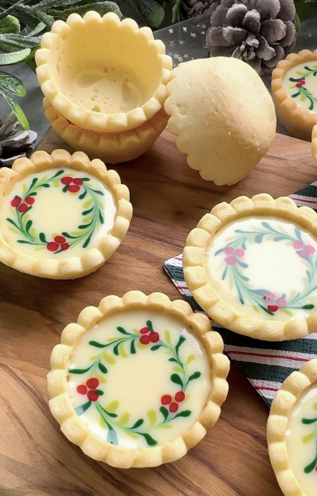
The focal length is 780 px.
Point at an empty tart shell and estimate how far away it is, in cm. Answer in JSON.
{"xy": [103, 72], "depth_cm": 28.7}
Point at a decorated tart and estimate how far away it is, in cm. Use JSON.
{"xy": [137, 380], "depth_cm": 22.3}
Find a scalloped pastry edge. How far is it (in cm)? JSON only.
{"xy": [83, 430], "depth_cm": 21.5}
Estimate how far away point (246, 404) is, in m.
0.234
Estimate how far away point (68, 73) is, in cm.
28.0
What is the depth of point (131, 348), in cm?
22.8
